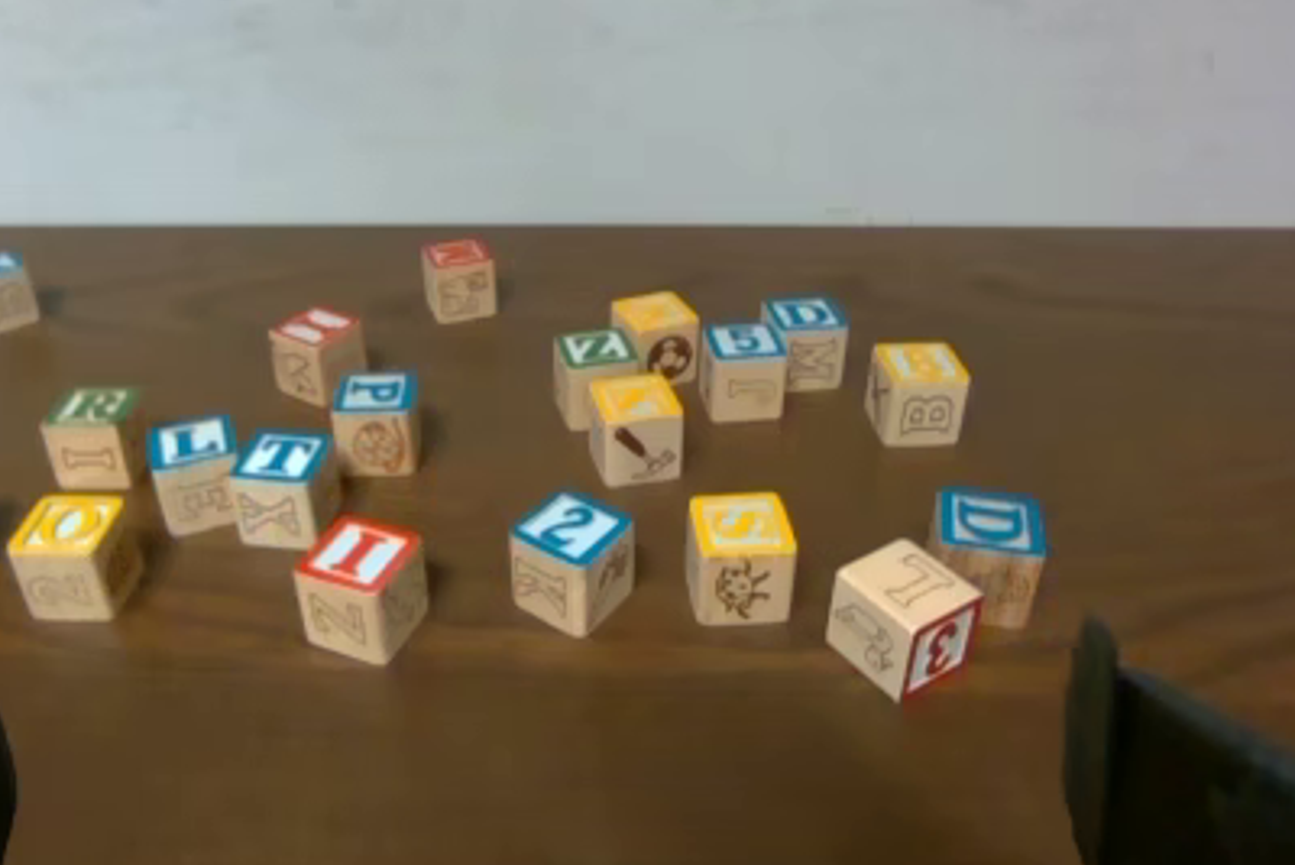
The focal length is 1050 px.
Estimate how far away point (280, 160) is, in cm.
60.9
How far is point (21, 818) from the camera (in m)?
0.28
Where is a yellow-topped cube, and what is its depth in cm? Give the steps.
Pixel: (739, 545)
Edge pixels: (741, 494), (741, 623)
Size in pixels = 623 − 494 = 129 px
True size ≈ 4.0 cm
Depth = focal length × true size / size in pixels = 1050 × 4.0 / 129 = 32.6 cm
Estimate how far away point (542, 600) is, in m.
0.33
